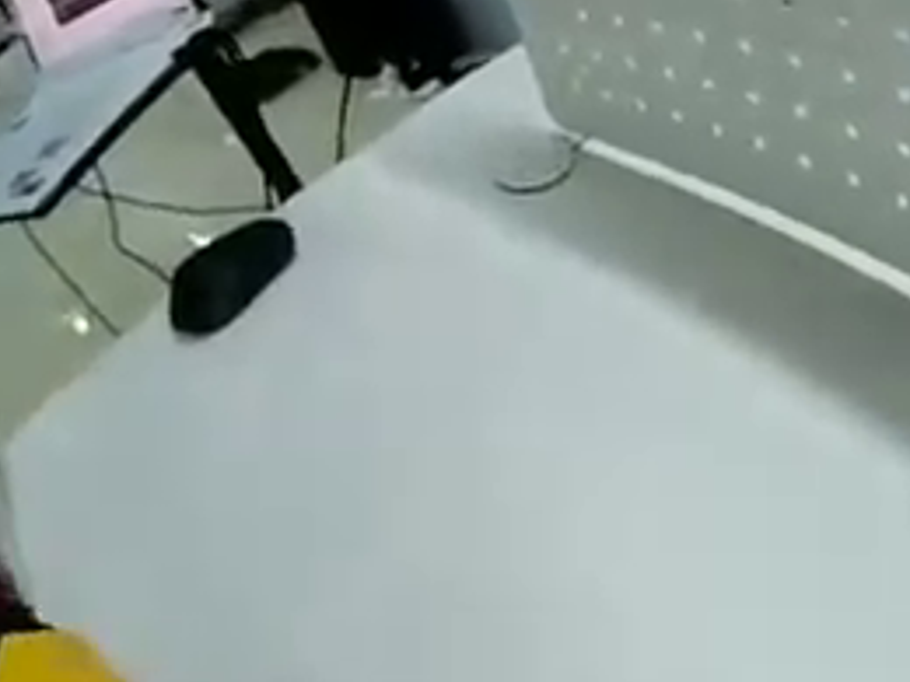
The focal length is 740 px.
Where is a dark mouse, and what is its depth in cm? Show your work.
Location: (243, 260)
Edge pixels: (173, 327), (279, 220)
Size in the image = sqrt((279 - 173)**2 + (327 - 220)**2) = 151 px
Real size ~ 10.0 cm
Depth = focal length * real size / size in the image = 740 * 10.0 / 151 = 49.0 cm
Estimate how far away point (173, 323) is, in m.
0.473
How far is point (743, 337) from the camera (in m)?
0.298
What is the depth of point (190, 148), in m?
2.907
